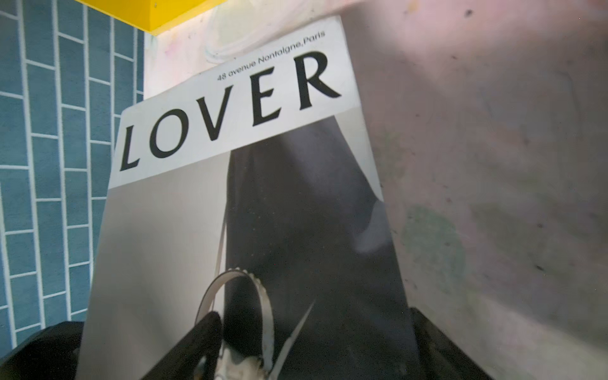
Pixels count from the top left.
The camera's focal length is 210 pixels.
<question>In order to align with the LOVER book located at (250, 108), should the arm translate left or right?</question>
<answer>left</answer>
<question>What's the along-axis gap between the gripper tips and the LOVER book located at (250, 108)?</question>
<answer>63 millimetres</answer>
